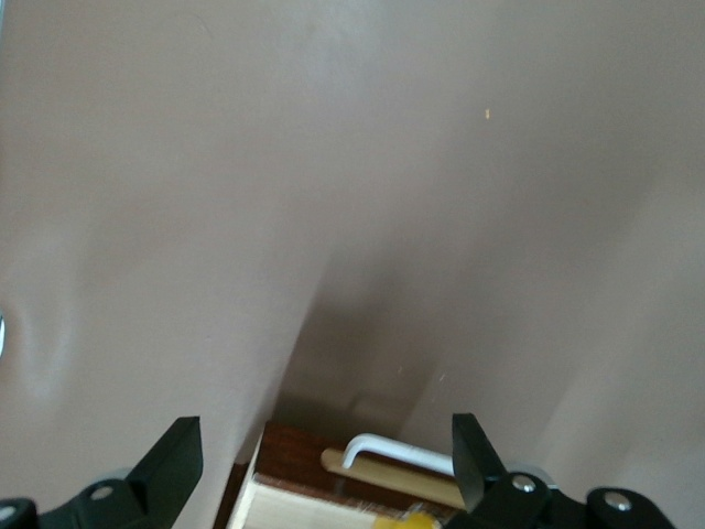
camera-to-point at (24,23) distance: 41.1 cm
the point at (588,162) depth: 47.4 cm
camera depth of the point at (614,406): 57.0 cm
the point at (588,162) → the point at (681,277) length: 19.6 cm
